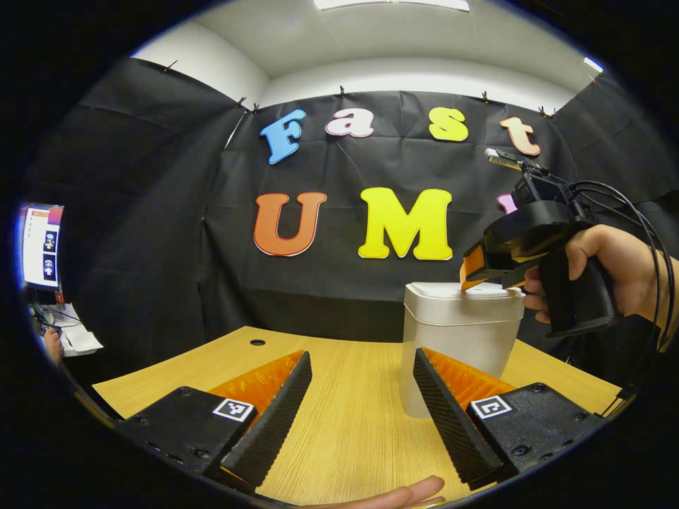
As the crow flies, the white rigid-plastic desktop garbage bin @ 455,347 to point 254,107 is 1474 millimeters.
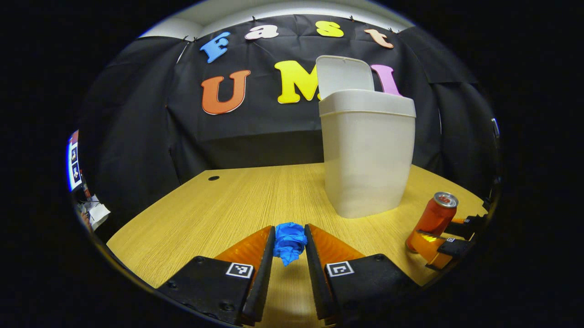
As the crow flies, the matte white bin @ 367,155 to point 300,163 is 471 millimeters.
